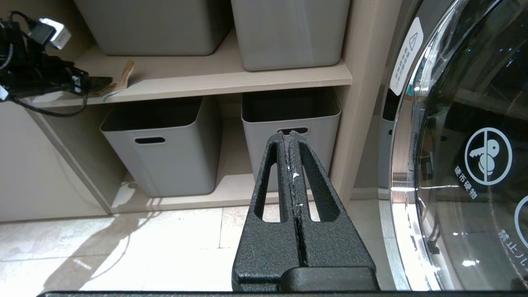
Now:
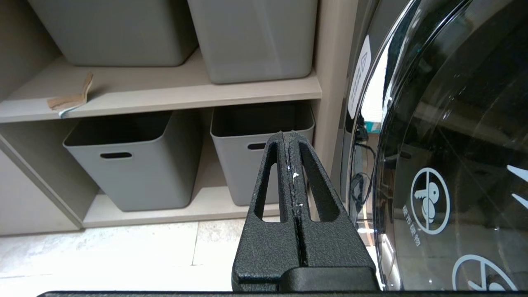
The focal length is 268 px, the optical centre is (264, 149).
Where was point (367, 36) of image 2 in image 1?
[416, 18]
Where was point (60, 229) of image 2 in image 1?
[89, 214]
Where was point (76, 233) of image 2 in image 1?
[104, 218]
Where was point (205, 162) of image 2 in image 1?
[226, 150]
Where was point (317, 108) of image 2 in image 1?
[345, 95]
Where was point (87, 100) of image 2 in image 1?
[127, 85]
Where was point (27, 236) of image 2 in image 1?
[57, 221]
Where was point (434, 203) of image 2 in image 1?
[493, 157]
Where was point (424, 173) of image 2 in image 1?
[481, 133]
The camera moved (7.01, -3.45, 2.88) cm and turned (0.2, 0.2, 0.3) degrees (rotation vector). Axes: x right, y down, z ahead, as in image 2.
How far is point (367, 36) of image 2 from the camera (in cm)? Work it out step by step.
In image 1: (416, 18)
Lens distortion: small
Corrected for the turn = (416, 18) rotated by (-0.2, -0.2, -0.3) degrees = (414, 19)
Disparity in x = 414 - 367 = 47 px
Pixels from centre = 414 - 264 = 150 px
Depth = (focal length * move right - pixels from centre * move ahead) / disparity = (268 * 7.01 - 150 * 2.88) / 47 = (1878.68 - 432) / 47 = 1446.68 / 47 = 30.8 cm
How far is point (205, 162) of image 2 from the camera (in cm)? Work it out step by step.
In image 1: (226, 150)
Lens distortion: small
Corrected for the turn = (226, 150) rotated by (-0.2, -0.2, -0.3) degrees = (225, 151)
Disparity in x = 225 - 205 = 20 px
Pixels from centre = 225 - 264 = -39 px
Depth = (focal length * move right - pixels from centre * move ahead) / disparity = (268 * 7.01 - (-39) * 2.88) / 20 = (1878.68 - (-112.32)) / 20 = 1991 / 20 = 99.5 cm
